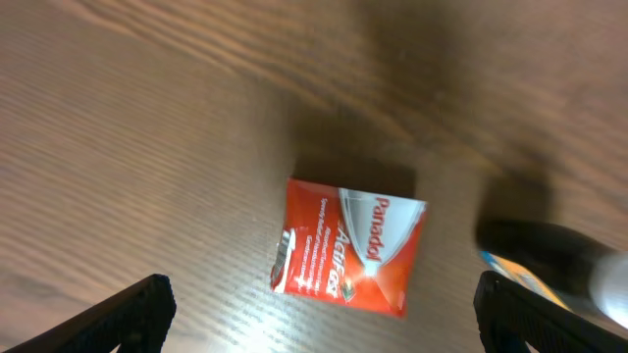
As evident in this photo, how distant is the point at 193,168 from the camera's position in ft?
0.756

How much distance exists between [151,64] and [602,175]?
334 mm

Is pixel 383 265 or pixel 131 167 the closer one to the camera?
pixel 383 265

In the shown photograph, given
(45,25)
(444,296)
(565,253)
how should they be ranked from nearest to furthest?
1. (565,253)
2. (444,296)
3. (45,25)

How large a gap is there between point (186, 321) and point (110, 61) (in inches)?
7.89

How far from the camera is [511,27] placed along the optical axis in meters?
0.229

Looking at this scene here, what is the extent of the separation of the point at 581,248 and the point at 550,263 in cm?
1.4

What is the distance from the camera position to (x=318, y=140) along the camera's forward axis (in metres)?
0.229

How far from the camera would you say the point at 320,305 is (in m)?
0.222

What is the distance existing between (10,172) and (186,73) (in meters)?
0.151

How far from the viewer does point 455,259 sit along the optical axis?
0.220m

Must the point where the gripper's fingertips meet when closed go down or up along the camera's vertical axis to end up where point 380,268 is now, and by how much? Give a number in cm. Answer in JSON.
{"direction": "down", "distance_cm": 2.0}

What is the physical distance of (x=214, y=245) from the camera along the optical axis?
22.6cm

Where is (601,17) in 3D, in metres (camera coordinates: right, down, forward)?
(0.204, -0.115, 0.227)

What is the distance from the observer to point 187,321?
0.734 ft

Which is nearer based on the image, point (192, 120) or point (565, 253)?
point (565, 253)

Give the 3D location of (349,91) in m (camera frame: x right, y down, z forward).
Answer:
(0.024, -0.062, 0.230)

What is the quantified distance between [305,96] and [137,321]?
184mm

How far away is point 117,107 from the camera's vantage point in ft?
0.772

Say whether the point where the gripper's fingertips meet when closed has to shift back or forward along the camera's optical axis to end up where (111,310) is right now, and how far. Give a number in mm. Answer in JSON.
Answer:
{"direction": "back", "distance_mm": 27}

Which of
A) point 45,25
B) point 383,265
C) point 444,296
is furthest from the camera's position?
point 45,25

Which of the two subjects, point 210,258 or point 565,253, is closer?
point 565,253

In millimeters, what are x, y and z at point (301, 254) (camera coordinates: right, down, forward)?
(-9, 45, 189)

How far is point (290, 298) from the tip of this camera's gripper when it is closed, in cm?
13.8

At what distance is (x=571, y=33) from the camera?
0.227 metres

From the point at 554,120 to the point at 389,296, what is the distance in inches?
6.76

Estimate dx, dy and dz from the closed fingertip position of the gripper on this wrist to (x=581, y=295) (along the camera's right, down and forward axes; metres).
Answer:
(0.118, 0.018, 0.044)
